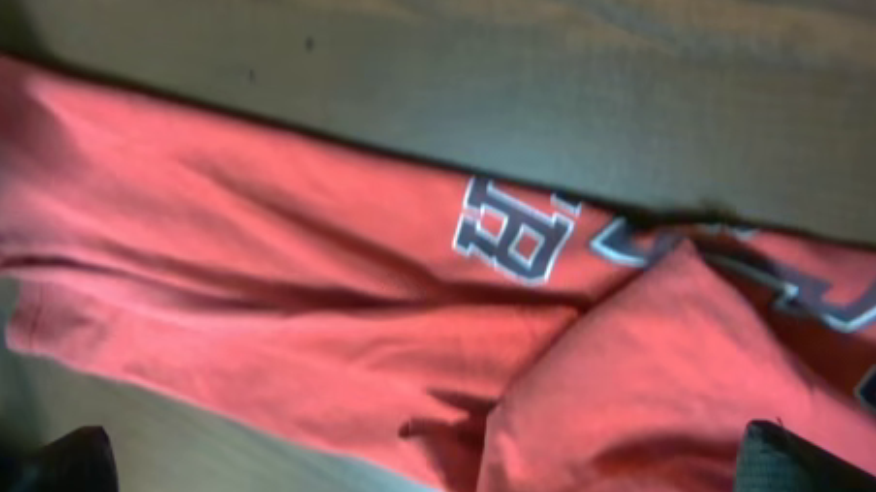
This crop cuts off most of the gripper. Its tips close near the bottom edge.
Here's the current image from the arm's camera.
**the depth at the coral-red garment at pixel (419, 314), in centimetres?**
Its depth is about 28.8 cm.

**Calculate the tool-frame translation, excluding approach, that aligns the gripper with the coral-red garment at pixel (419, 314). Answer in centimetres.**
Go 0.2 cm to the left and 7.7 cm down.

